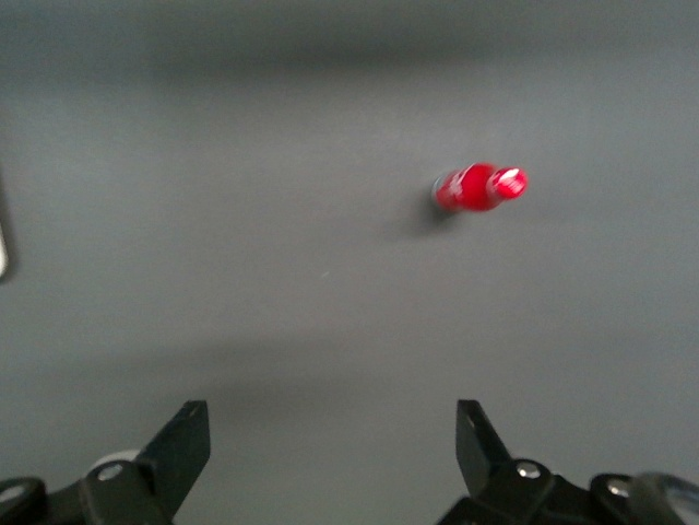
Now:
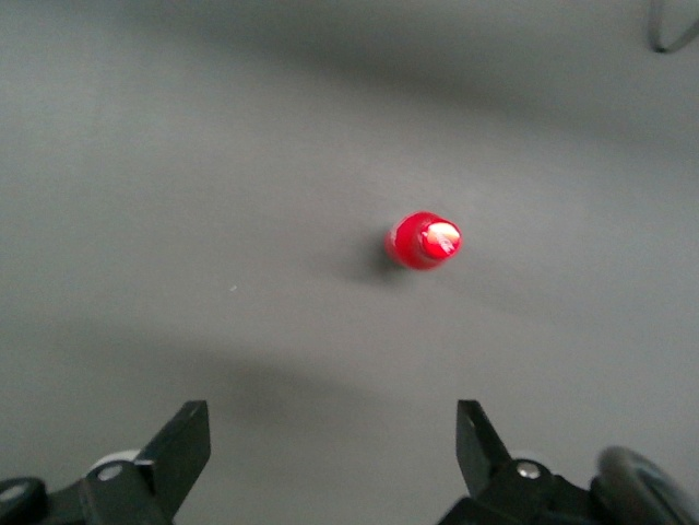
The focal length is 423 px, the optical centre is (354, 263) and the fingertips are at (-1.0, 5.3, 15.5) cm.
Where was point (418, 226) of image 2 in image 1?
[488, 177]
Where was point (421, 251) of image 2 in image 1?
[496, 196]
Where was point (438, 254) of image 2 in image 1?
[510, 195]
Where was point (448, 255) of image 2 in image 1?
[519, 193]
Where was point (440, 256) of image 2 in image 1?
[512, 196]
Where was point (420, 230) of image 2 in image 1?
[492, 180]
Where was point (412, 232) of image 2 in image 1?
[483, 183]
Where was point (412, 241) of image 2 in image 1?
[485, 190]
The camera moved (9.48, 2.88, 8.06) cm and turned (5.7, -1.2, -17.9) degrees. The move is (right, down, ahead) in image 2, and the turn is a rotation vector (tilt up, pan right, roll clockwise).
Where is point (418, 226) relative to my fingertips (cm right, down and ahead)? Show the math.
Match in image 1: (488, 177)
Lens distortion: small
With the camera's turn undone = (488, 177) rotated by (-5.7, 1.2, 17.9) degrees = (510, 265)
Shift in x = 510 - 418 = 92 px
Pixels from centre = 510 - 354 = 156 px
Depth = (focal length * move right - pixels from centre * move ahead) / shift = (423 * 9.48 - 156 * 8.06) / 92 = (4010.04 - 1257.36) / 92 = 2752.68 / 92 = 29.9 cm
Right of the camera = (x - centre x) * depth / focal length = (418 - 354) * 29.9 / 423 = 4.5 cm
Down from the camera = (y - centre y) * depth / focal length = (226 - 263) * 29.9 / 423 = -2.6 cm
From the fingertips = (right, down, depth) - fingertips = (4.5, -2.6, 29.9) - (-1.0, 5.3, 15.5) = (5.5, -7.9, 14.4) cm
Would closing now pinch that exact spot? no
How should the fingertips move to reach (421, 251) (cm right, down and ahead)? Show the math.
Match in image 1: (496, 196)
Lens distortion: small
With the camera's turn undone = (496, 196) rotated by (-5.7, 1.2, 17.9) degrees = (512, 286)
Shift in x = 512 - 421 = 91 px
Pixels from centre = 512 - 354 = 158 px
Depth = (focal length * move right - pixels from centre * move ahead) / shift = (423 * 9.48 - 158 * 8.06) / 91 = (4010.04 - 1273.48) / 91 = 2736.56 / 91 = 30.1 cm
Right of the camera = (x - centre x) * depth / focal length = (421 - 354) * 30.1 / 423 = 4.8 cm
Down from the camera = (y - centre y) * depth / focal length = (251 - 263) * 30.1 / 423 = -0.9 cm
From the fingertips = (right, down, depth) - fingertips = (4.8, -0.9, 30.1) - (-1.0, 5.3, 15.5) = (5.8, -6.2, 14.6) cm
Would closing now pinch that exact spot? no
